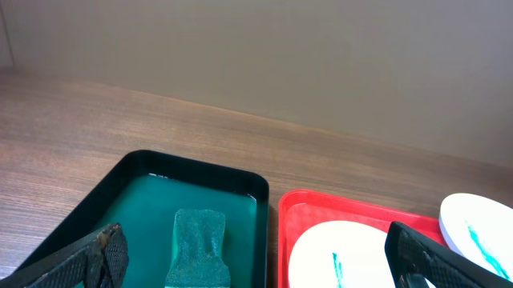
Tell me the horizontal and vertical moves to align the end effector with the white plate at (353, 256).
11.5 centimetres to the right; 18.5 centimetres down
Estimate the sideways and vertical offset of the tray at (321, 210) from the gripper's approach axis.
9.2 centimetres to the right; 17.8 centimetres down
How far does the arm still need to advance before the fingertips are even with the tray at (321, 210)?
22.5 centimetres
